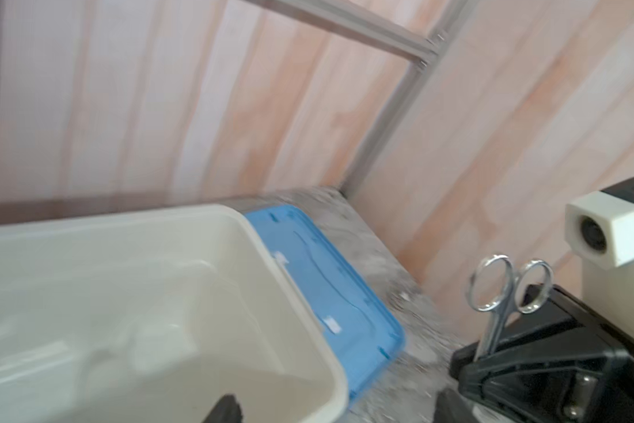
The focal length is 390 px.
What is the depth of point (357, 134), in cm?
90.3
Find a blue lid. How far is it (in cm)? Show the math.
Position in the image: (365, 335)
Edges: (286, 205), (380, 371)
Size in pixels = √((380 − 286)² + (371 − 205)²) = 191 px
True size ≈ 33.6 cm
Distance from the camera = focal length × true size ÷ size in pixels = 390 × 33.6 ÷ 191 = 68.6 cm
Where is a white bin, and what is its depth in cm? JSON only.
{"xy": [16, 363], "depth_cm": 36.4}
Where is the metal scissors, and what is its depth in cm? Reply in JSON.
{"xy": [507, 301], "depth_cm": 21.3}
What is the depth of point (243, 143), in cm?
67.0
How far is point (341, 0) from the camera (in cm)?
54.3
